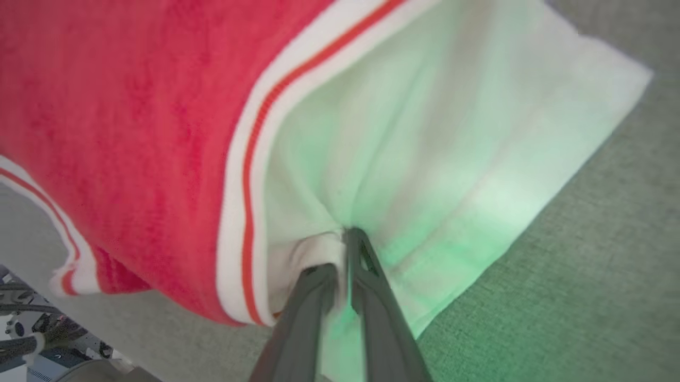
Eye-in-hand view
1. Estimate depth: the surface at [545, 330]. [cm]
7.6 cm.
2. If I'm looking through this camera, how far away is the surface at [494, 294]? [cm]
8.1 cm.
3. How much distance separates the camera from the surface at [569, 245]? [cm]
7.1 cm.
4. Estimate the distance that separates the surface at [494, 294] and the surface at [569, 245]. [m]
0.025 m.
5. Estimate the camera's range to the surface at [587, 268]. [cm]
7.1 cm.
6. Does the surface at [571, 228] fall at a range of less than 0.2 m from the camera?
Yes.
